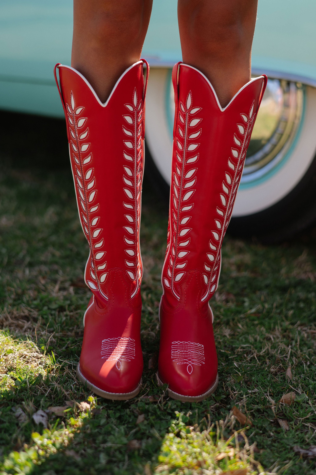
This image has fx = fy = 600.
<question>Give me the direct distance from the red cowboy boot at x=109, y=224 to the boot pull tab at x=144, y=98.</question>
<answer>Roughly 174 mm in a straight line.</answer>
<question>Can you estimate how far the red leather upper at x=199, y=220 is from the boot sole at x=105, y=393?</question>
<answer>Best guess: 258 mm.</answer>
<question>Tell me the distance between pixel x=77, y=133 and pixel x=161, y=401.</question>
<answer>Approximately 365 mm.</answer>
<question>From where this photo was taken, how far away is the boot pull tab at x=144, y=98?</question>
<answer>It's about 788 mm away.</answer>
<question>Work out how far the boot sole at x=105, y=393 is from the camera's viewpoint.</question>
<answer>The depth is 763 mm.</answer>
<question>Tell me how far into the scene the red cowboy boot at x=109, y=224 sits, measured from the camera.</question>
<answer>I'd say 803 mm.</answer>
